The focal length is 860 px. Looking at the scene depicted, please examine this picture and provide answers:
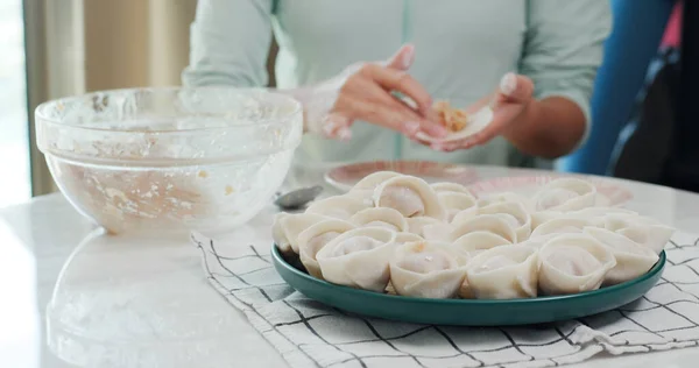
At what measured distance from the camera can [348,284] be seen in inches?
25.6

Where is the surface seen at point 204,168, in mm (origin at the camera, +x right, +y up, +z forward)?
(-155, 17, 923)

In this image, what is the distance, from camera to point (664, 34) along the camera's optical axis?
2.25 meters

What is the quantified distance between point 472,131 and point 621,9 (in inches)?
37.8

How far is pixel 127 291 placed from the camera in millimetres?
780

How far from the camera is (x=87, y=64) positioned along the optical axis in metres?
2.03

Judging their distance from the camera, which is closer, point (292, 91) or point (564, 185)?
point (564, 185)

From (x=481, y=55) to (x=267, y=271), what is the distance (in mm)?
1050

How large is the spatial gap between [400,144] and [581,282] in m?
1.15

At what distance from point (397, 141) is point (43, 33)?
0.89m

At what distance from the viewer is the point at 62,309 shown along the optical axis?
0.74 m

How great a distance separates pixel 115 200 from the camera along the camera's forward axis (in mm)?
931

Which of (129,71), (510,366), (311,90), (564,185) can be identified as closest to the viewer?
(510,366)

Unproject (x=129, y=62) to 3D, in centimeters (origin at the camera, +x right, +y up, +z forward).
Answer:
(-53, 29, 208)

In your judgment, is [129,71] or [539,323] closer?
[539,323]

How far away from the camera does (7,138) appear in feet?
7.52

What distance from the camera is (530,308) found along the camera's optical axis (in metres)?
0.62

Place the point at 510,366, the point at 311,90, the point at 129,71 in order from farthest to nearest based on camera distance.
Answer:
1. the point at 129,71
2. the point at 311,90
3. the point at 510,366

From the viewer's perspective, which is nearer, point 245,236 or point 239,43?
point 245,236

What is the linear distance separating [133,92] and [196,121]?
0.09 m

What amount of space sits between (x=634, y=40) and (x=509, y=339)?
1.66 metres

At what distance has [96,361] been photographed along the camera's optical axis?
62 centimetres

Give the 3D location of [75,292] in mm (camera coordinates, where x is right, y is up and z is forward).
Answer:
(-248, -99, 782)
